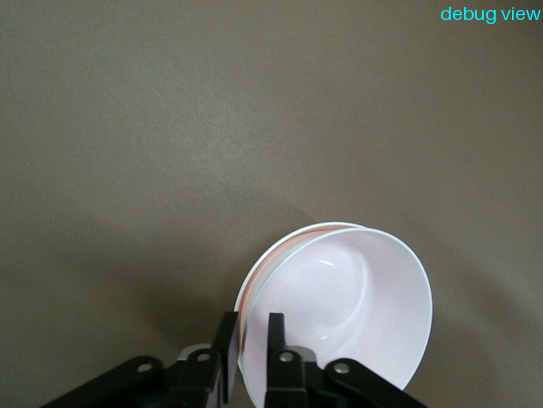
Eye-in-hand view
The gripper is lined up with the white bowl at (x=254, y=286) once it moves 0.0 inches to the right and 0.8 inches up.
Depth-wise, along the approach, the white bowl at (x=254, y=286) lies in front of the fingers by 0.5 inches.
